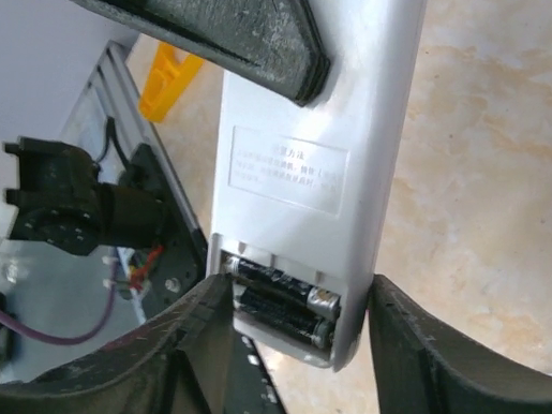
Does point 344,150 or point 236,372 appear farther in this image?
point 236,372

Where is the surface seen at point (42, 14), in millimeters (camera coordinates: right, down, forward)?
(-295, -244, 615)

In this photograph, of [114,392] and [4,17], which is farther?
[4,17]

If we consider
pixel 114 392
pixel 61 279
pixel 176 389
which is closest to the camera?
pixel 114 392

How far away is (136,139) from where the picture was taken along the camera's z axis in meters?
0.57

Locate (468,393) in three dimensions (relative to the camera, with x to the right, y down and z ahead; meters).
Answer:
(0.025, 0.024, 0.058)

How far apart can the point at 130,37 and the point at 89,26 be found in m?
0.05

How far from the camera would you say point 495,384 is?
6.4 cm

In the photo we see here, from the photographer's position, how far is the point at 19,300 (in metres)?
0.77

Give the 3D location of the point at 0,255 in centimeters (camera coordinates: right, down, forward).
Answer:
(-44.8, 8.0, 78.4)

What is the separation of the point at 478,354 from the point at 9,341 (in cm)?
86.9

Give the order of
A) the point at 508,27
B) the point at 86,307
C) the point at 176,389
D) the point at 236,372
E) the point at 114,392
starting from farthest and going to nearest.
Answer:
the point at 86,307 → the point at 236,372 → the point at 508,27 → the point at 176,389 → the point at 114,392

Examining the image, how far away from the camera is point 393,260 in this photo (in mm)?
302

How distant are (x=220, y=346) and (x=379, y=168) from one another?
0.209 feet

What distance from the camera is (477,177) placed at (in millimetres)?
270

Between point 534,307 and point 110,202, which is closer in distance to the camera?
point 534,307

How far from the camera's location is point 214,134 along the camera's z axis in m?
0.47

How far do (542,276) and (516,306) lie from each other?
2.2 cm

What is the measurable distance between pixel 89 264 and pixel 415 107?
1.529ft

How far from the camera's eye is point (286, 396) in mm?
349

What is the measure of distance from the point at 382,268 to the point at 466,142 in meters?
0.10

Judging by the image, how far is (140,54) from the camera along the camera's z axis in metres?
0.60

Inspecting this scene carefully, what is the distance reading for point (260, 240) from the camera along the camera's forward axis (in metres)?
0.14
